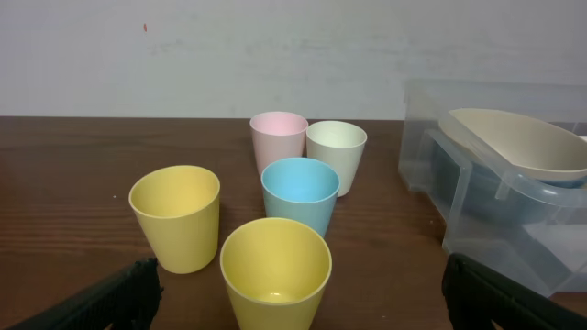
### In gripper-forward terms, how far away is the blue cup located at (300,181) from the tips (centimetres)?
21.1 centimeters

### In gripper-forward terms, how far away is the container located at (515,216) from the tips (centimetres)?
12.4 centimeters

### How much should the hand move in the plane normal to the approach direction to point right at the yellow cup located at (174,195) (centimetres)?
left: 11.9 centimeters / down: 8.3 centimeters

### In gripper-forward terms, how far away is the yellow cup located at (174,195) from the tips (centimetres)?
17.8 centimeters

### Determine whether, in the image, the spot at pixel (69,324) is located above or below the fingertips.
below

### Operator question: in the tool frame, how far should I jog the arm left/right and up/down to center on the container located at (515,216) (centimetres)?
right: 17.5 centimeters / down: 6.8 centimeters

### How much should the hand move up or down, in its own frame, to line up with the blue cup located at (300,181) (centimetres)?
down: 8.5 centimeters

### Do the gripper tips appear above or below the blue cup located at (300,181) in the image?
below

